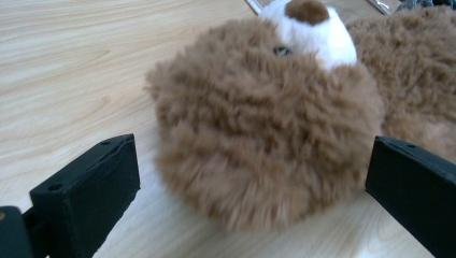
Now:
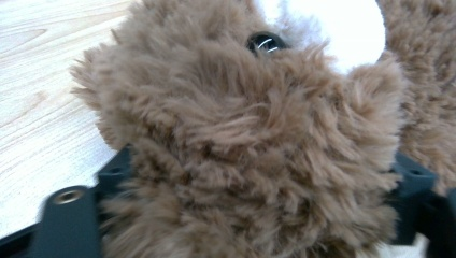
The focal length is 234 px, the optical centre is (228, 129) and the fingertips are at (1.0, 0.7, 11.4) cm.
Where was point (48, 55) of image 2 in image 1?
[111, 69]
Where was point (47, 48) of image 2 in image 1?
[110, 65]
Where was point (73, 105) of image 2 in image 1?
[129, 108]
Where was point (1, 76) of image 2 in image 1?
[77, 84]
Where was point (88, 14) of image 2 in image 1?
[140, 40]
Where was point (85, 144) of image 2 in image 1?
[140, 137]
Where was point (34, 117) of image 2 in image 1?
[101, 115]
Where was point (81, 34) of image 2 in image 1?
[135, 55]
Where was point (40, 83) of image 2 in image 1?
[105, 90]
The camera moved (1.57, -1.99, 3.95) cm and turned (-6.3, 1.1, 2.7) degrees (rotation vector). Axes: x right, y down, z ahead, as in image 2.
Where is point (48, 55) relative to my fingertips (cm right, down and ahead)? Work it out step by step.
Same point in image 1: (111, 69)
Lens distortion: small
Without the rotation = (111, 69) rotated by (6.3, -1.1, -2.7) degrees = (98, 46)
Parallax in x = 98 - 48 = 50 px
Pixels from centre = 98 - 228 = -130 px
Depth = (focal length · move right - pixels from centre · move ahead) / parallax = (234 · 1.57 - (-130) · 3.95) / 50 = (367.38 - (-513.5)) / 50 = 880.88 / 50 = 17.6 cm
Right of the camera = (x - centre x) · depth / focal length = (48 - 228) · 17.6 / 234 = -13.5 cm
Down from the camera = (y - centre y) · depth / focal length = (55 - 129) · 17.6 / 234 = -5.6 cm
From the fingertips = (right, down, depth) - fingertips = (-13.5, -5.6, 17.6) - (1.0, 0.7, 11.4) = (-14.5, -6.3, 6.2) cm
Between the fingers? no
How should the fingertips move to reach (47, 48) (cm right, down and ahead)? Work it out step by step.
Same point in image 1: (110, 65)
Lens distortion: small
Without the rotation = (110, 65) rotated by (6.3, -1.1, -2.7) degrees = (96, 42)
Parallax in x = 96 - 47 = 49 px
Pixels from centre = 96 - 228 = -132 px
Depth = (focal length · move right - pixels from centre · move ahead) / parallax = (234 · 1.57 - (-132) · 3.95) / 49 = (367.38 - (-521.4)) / 49 = 888.78 / 49 = 18.1 cm
Right of the camera = (x - centre x) · depth / focal length = (47 - 228) · 18.1 / 234 = -14.0 cm
Down from the camera = (y - centre y) · depth / focal length = (48 - 129) · 18.1 / 234 = -6.3 cm
From the fingertips = (right, down, depth) - fingertips = (-14.0, -6.3, 18.1) - (1.0, 0.7, 11.4) = (-15.0, -7.0, 6.7) cm
Between the fingers? no
